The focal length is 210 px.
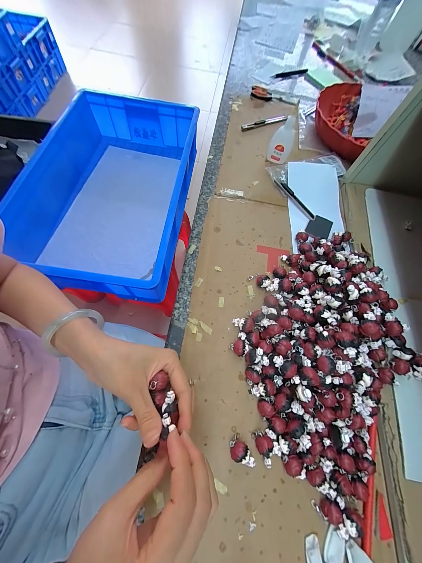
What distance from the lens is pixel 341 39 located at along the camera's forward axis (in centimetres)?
72.9

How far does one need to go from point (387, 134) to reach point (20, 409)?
0.652 meters

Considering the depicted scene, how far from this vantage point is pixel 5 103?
1518mm

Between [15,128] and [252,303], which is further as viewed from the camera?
[15,128]

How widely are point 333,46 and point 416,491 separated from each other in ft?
3.996

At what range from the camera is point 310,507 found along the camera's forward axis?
0.745 feet

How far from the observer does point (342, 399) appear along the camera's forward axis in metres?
0.226

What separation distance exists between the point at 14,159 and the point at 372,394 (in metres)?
1.010

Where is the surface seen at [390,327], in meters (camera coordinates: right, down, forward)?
(0.236, 0.061, 0.270)

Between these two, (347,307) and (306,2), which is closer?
(347,307)

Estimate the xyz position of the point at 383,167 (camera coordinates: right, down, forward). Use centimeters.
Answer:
(31.6, -21.0, 37.8)

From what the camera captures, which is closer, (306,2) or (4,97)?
(306,2)

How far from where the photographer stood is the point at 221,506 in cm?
22.0

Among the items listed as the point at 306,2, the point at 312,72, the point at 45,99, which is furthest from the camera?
the point at 45,99

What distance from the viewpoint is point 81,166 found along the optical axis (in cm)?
71.3

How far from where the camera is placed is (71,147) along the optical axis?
2.179 ft

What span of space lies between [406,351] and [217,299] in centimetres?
25.5

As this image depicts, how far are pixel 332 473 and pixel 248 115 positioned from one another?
0.674 meters

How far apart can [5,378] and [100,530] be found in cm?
18.8

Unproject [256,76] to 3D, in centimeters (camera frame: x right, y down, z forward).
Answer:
(13.3, -59.6, 60.0)

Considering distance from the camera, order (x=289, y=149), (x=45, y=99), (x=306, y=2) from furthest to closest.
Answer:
1. (x=45, y=99)
2. (x=306, y=2)
3. (x=289, y=149)

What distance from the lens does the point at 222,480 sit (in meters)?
0.229

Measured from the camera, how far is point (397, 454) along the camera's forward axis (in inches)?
9.50
